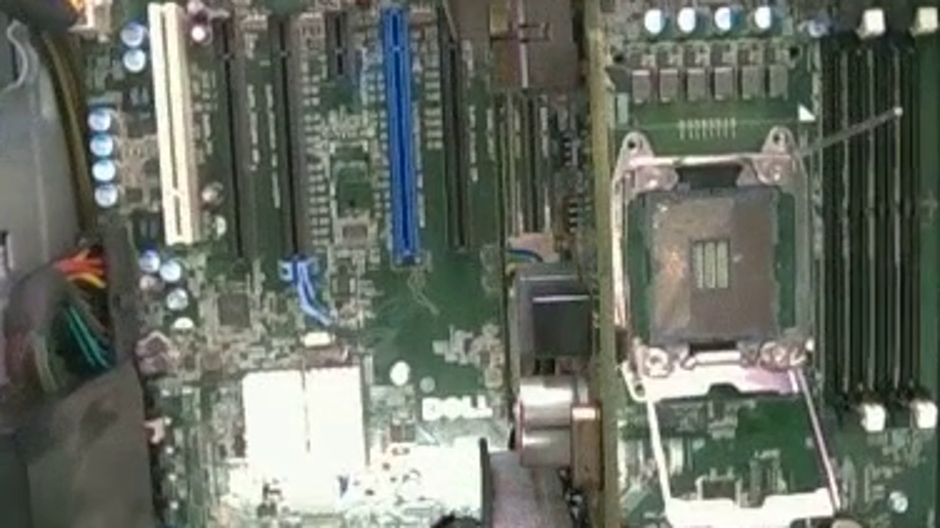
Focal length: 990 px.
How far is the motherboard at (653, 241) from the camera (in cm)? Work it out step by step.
Actual size ~ 30.5 cm
Endpoints: (140, 295), (935, 212)
Size in pixels = sqrt((935 - 140)**2 + (295 - 212)**2) = 799 px
Distance = focal length * actual size / size in pixels = 990 * 30.5 / 799 = 37.8 cm
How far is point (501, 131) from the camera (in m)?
0.368
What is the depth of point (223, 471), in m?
0.378
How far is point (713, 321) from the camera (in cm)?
37.8
